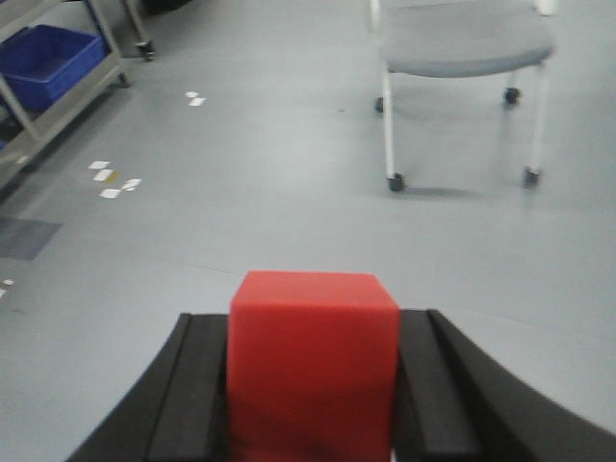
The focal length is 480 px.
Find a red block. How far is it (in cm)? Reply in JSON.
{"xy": [313, 336], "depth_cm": 9.2}
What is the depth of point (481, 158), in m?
1.60
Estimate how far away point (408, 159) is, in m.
1.65
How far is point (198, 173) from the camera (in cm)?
176.0
